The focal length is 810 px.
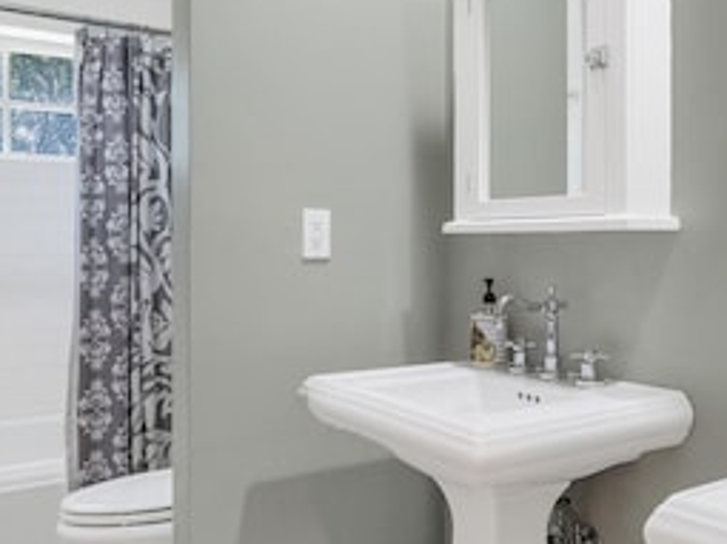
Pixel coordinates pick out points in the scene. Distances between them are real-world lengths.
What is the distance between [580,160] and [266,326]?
0.79 m

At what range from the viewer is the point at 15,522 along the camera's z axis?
2.72 meters

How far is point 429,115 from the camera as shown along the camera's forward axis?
205 cm

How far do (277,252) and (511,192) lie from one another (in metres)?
0.55

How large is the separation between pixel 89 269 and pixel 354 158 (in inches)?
48.9

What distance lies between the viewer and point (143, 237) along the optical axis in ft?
9.39

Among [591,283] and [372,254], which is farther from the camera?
[372,254]

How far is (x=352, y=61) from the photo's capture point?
1945 millimetres

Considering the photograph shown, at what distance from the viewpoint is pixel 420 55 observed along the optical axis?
2031 millimetres

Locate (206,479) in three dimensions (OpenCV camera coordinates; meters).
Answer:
(-0.33, 0.45, 1.82)

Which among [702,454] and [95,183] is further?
[95,183]

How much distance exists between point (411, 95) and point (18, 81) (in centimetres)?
230

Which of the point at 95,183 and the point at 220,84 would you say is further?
the point at 95,183

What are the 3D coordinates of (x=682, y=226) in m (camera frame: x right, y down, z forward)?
(0.59, -0.09, 1.43)

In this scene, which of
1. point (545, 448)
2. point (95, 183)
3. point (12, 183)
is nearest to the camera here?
point (545, 448)

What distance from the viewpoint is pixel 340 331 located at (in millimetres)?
1962

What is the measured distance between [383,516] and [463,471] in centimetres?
87

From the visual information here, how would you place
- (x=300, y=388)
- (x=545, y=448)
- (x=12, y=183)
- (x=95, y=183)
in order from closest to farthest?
1. (x=545, y=448)
2. (x=300, y=388)
3. (x=95, y=183)
4. (x=12, y=183)

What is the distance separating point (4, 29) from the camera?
11.7ft

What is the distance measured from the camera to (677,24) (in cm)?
143

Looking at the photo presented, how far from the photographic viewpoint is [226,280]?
1.81 m

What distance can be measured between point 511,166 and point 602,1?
41 centimetres

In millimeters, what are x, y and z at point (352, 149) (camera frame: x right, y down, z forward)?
(-18, -299, 1955)
